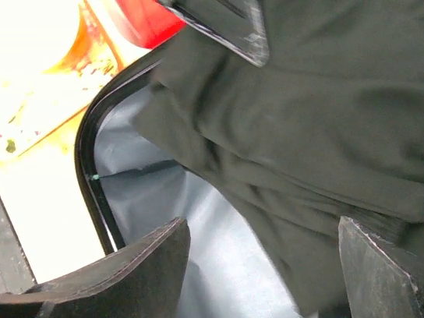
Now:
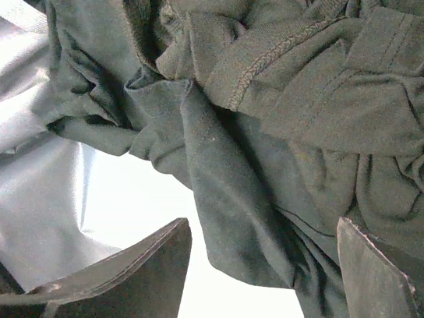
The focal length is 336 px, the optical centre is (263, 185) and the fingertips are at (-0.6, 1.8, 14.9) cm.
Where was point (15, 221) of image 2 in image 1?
[139, 220]
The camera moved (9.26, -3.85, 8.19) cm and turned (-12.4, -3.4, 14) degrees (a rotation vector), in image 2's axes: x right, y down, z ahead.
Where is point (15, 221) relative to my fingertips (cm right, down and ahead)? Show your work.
Same point in image 1: (139, 220)
Lens distortion: small
Corrected for the turn = (139, 220) rotated by (12.4, 3.4, -14) degrees = (165, 174)
Disparity in x = 165 - 15 = 150 px
Pixels from centre = 165 - 263 = -98 px
Depth = (focal length * move right - pixels from centre * move ahead) / disparity = (336 * 9.26 - (-98) * 8.19) / 150 = (3111.36 - (-802.62)) / 150 = 3913.98 / 150 = 26.1 cm
Right of the camera ~ -19.6 cm
Down from the camera ~ 2.9 cm
From the fingertips = (right, down, depth) - fingertips = (-19.6, 2.9, 26.1) - (-0.6, 1.8, 14.9) = (-19.0, 1.1, 11.2) cm
Would the fingertips close on that exact spot? no
